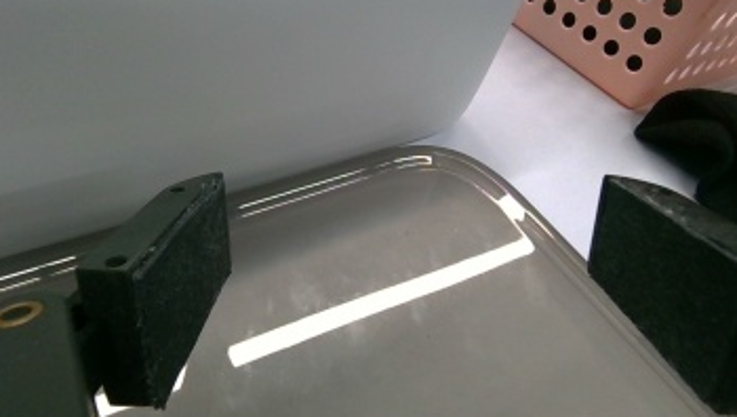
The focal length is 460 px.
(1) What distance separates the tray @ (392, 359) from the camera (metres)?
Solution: Roughly 0.128 m
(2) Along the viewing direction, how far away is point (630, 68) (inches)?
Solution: Roughly 9.5 in
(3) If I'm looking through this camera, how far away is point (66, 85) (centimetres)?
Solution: Roughly 9.2 cm
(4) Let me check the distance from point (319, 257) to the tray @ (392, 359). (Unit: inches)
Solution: Roughly 1.5 in
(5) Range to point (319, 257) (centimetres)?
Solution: Roughly 14.4 cm
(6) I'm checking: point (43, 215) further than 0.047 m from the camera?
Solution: Yes
